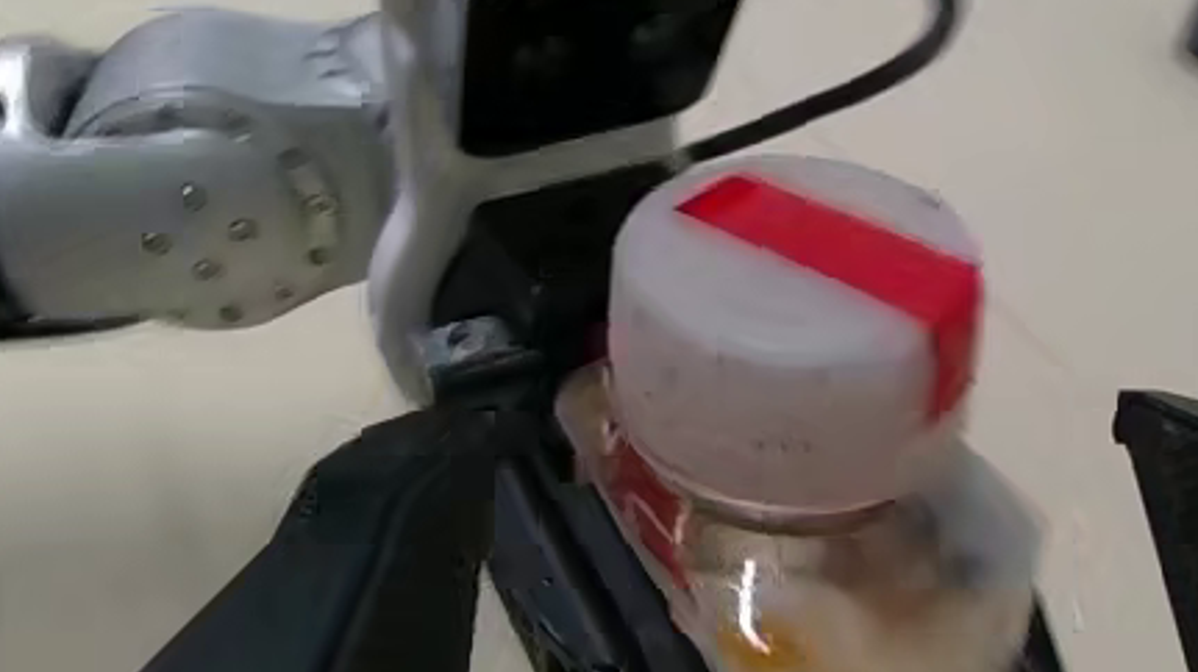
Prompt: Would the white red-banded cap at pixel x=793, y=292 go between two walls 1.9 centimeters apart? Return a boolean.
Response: False

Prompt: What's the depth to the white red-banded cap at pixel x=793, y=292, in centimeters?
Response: 11.3 centimeters

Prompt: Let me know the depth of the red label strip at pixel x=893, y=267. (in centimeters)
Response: 11.6 centimeters

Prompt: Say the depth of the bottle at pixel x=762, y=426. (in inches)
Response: 4.3 inches

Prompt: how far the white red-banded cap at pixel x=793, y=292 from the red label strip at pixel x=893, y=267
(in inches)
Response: 0.5 inches

